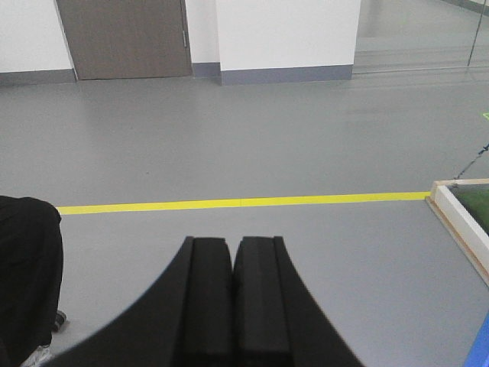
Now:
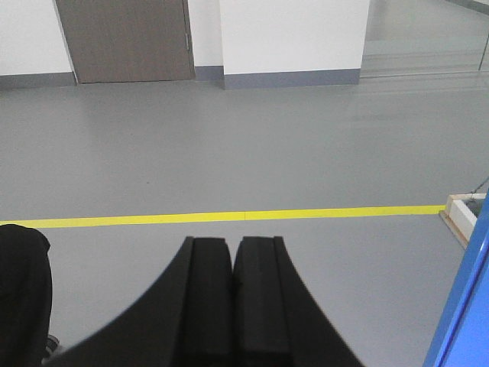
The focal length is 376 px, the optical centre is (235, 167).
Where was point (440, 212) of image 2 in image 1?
[426, 197]
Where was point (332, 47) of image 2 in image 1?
[326, 43]
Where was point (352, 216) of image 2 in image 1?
[343, 202]
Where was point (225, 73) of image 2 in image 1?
[222, 69]
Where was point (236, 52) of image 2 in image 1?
[232, 49]
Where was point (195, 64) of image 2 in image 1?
[193, 61]
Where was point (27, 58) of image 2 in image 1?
[28, 55]
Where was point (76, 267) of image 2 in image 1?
[80, 250]
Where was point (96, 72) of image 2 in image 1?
[96, 69]
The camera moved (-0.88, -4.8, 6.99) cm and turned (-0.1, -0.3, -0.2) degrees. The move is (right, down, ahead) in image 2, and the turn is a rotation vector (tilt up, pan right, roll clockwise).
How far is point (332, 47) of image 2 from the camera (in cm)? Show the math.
Same point in image 1: (326, 43)
Lens distortion: small
Corrected for the turn = (326, 43) rotated by (0.1, 0.3, 0.2) degrees = (329, 42)
Disparity in y = 42 - 47 = -5 px, too small to triangulate
Estimated depth ≈ 256.0 cm
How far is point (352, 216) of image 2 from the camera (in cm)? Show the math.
Same point in image 1: (343, 202)
Lens distortion: small
Corrected for the turn = (343, 202) rotated by (0.1, 0.3, 0.2) degrees = (345, 202)
Disparity in y = 202 - 216 = -14 px
Pixels from centre = 202 - 167 = 35 px
Depth = (focal length × move down - pixels from centre × move ahead) / disparity = (376 × (-4.8) - 35 × 6.99) / (-14) = (-1804.8 - 244.65) / (-14) = -2049.45 / (-14) = 146.4 cm
